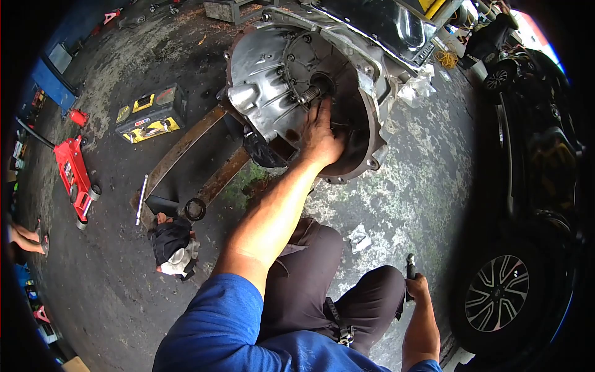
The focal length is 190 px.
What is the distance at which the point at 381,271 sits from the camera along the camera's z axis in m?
0.51

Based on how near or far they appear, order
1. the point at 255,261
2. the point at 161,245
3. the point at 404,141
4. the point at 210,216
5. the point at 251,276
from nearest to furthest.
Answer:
the point at 251,276
the point at 255,261
the point at 161,245
the point at 210,216
the point at 404,141

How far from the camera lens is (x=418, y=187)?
904mm

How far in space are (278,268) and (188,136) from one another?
1.436 feet

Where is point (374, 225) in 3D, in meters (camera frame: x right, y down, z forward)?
(0.353, 0.143, 0.822)

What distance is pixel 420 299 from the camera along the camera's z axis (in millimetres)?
430

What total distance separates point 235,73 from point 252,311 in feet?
1.41

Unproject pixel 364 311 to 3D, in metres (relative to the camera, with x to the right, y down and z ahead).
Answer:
(0.188, 0.331, 0.443)

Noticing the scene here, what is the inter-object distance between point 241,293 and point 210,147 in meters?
0.70

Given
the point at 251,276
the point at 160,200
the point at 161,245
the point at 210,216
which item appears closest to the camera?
the point at 251,276

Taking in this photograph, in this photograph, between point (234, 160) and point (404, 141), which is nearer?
point (234, 160)

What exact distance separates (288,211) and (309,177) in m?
0.08

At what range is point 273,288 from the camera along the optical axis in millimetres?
379

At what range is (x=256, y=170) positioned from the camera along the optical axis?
778 mm

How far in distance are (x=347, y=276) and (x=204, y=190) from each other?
673 mm

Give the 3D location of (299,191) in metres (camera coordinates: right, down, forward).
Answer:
(0.002, -0.005, 0.346)

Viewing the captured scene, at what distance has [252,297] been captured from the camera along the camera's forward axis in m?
0.22

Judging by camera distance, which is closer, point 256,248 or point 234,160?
point 256,248

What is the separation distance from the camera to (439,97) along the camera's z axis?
44.56 inches

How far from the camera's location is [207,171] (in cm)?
74.2

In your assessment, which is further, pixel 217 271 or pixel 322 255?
pixel 322 255

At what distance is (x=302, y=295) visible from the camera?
0.38 metres

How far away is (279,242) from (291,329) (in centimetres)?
22.6
